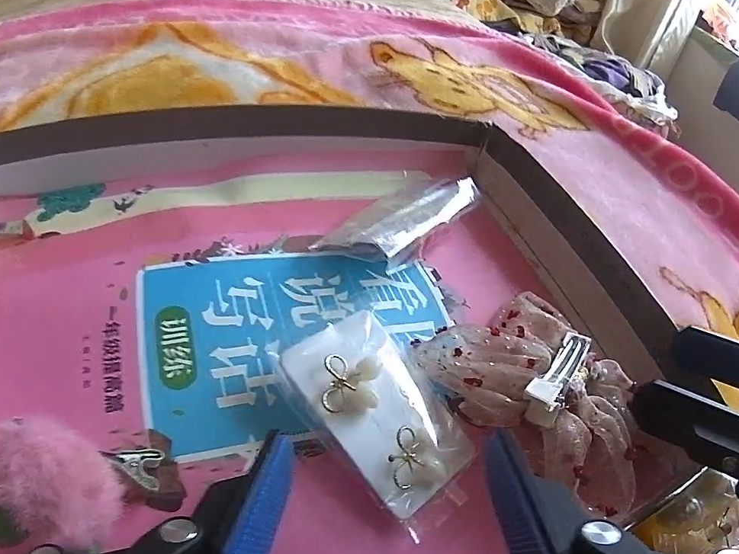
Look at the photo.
- Scanning the image like a line of Arabic text, which would you come to first, the fluffy pink clip or the earring card at (380, 419)?
- the earring card
- If the image were rotated a full 360 degrees, which side would the fluffy pink clip be on, left or right?
- left
- To tow the pink book further from the centre of the photo, which side of it should the rope be tied to, right or left?
- left
- To move the pink book onto the spot of the earring card at (380, 419) by the shortest path, which way does it go in the image, right or left?
- right
